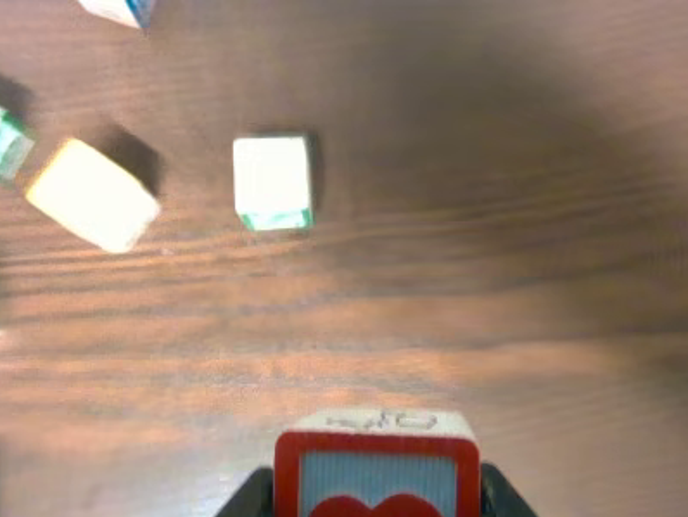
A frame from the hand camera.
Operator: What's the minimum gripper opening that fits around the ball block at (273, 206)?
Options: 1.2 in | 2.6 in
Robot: 1.2 in
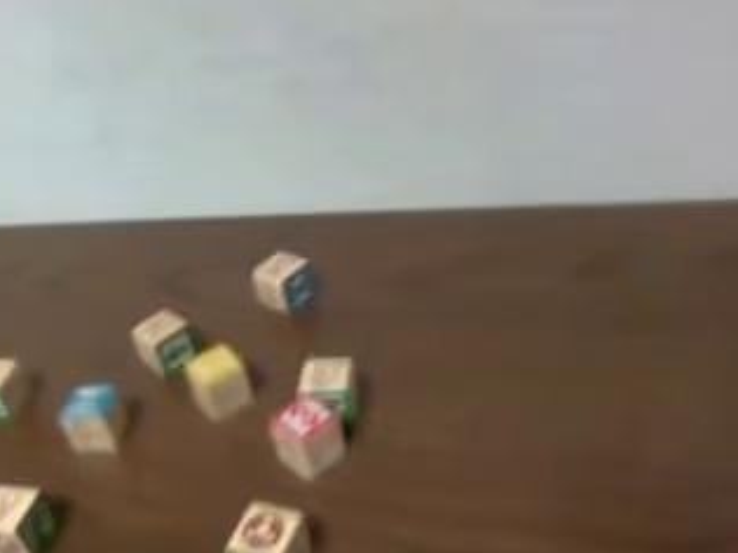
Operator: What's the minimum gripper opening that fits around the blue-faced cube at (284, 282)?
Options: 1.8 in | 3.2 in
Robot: 1.8 in
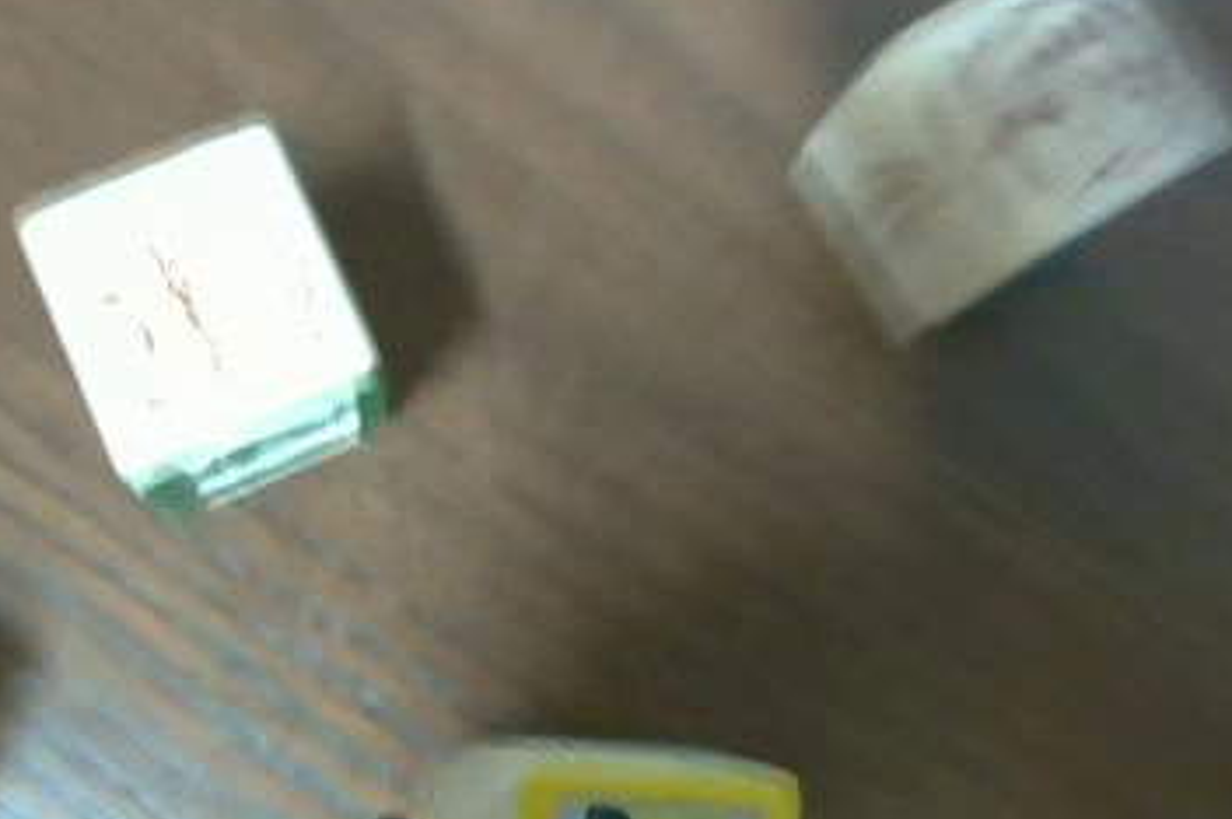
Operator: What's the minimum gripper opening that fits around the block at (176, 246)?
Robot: 1.2 in.
